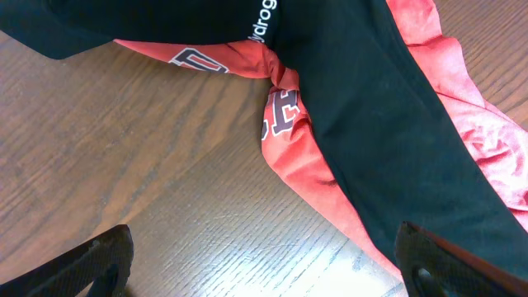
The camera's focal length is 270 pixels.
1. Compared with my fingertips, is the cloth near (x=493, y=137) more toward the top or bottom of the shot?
Top.
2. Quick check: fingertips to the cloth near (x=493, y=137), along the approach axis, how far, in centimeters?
16.1 cm.
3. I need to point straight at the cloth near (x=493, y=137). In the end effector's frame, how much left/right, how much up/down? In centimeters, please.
Right 21.7 cm, then down 2.4 cm.
